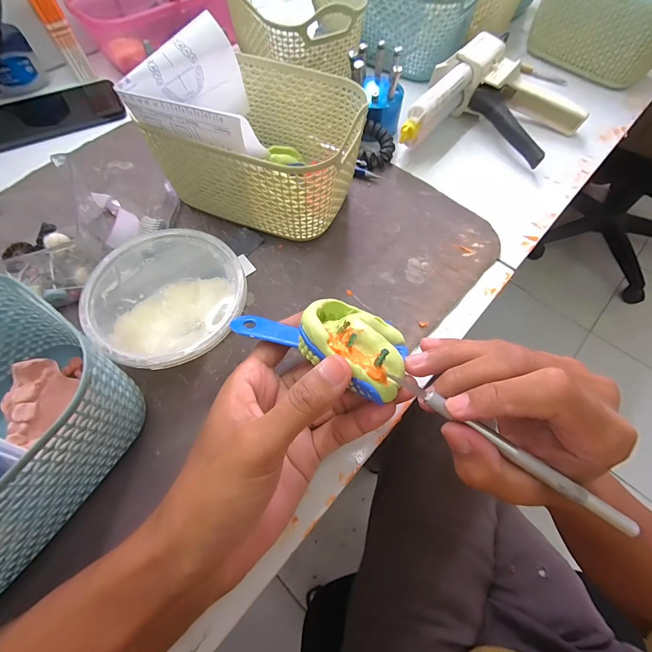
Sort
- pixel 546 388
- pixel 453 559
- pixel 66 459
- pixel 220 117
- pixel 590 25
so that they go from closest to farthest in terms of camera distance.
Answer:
pixel 546 388, pixel 66 459, pixel 220 117, pixel 453 559, pixel 590 25

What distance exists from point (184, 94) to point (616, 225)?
4.908 feet

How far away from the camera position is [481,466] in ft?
0.507

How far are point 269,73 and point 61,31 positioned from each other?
0.909 ft

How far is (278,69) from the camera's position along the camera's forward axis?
0.919ft

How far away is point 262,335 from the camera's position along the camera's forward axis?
20.2 centimetres

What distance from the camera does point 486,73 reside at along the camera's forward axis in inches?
13.72

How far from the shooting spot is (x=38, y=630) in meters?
0.135

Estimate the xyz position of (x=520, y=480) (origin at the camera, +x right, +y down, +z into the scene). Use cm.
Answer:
(9.5, 7.6, 16.3)

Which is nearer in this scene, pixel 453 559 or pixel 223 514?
pixel 223 514

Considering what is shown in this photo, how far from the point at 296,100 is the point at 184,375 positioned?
0.254 m

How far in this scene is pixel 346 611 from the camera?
0.412m

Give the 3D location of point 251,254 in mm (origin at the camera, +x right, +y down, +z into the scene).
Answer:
(-64, -61, 288)

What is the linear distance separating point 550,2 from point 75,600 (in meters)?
0.684

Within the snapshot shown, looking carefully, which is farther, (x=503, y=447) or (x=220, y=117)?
(x=220, y=117)

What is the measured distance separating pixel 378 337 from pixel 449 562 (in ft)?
1.029

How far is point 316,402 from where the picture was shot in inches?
6.13

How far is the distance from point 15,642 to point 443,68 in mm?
525

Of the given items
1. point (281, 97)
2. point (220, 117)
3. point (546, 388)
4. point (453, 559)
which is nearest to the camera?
point (546, 388)

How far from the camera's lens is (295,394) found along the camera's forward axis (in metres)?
0.156

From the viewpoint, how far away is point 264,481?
0.147 m

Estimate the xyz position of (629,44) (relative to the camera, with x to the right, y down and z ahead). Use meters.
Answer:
(0.343, -0.319, 0.377)

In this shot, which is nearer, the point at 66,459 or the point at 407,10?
the point at 66,459
